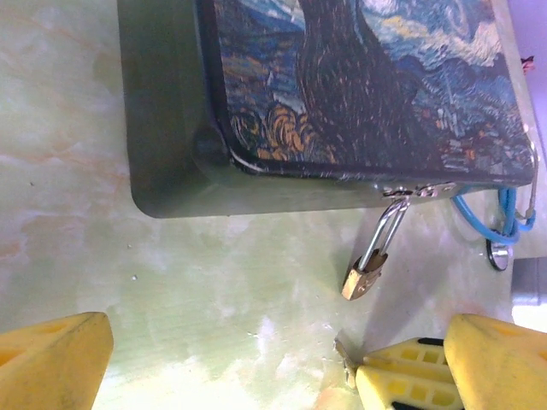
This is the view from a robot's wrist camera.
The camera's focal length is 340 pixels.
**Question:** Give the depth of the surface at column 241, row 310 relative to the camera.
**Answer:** 172 mm.

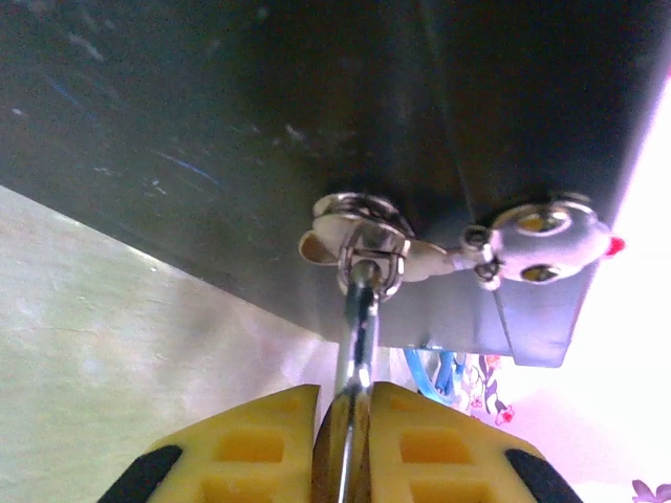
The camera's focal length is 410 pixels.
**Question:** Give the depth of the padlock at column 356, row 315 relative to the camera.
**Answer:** 67 mm.

